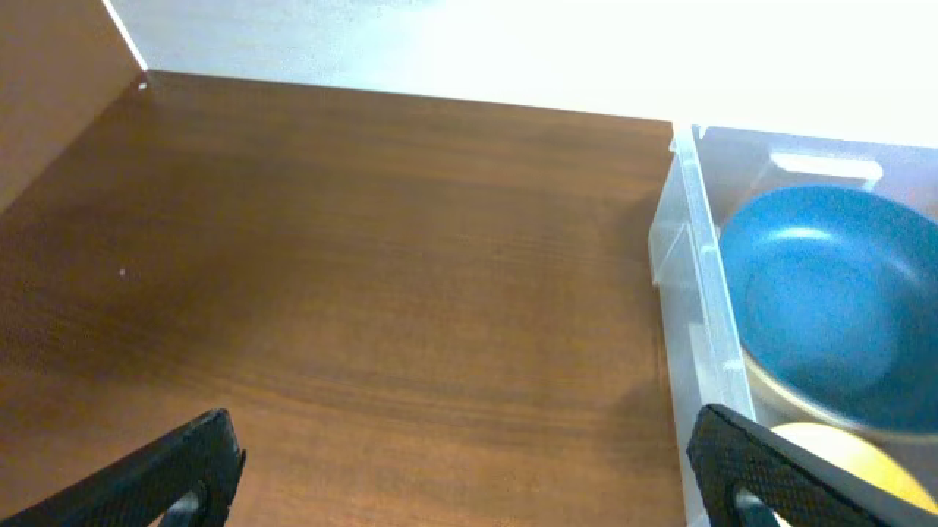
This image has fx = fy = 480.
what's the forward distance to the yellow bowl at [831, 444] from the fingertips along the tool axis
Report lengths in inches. Around 5.7 inches
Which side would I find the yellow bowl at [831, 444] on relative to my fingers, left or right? Right
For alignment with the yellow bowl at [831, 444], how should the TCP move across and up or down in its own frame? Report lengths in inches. Right: 8.9 inches, down: 6.2 inches
